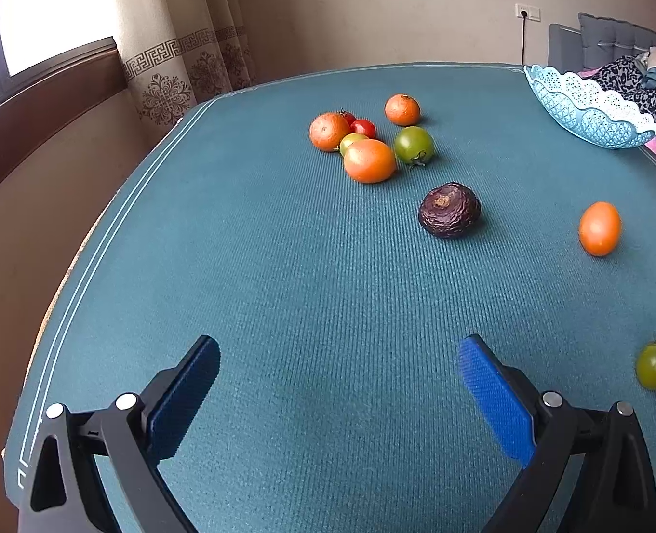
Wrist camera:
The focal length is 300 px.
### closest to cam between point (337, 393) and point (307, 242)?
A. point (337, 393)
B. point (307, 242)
A

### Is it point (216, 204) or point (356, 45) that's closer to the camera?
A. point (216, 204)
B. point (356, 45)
A

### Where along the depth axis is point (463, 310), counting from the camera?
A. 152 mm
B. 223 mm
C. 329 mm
A

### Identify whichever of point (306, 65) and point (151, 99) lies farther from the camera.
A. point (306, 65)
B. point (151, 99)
A

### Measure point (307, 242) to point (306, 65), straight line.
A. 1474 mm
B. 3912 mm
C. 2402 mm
A

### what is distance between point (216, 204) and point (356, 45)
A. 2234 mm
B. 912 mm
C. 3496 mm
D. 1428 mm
D

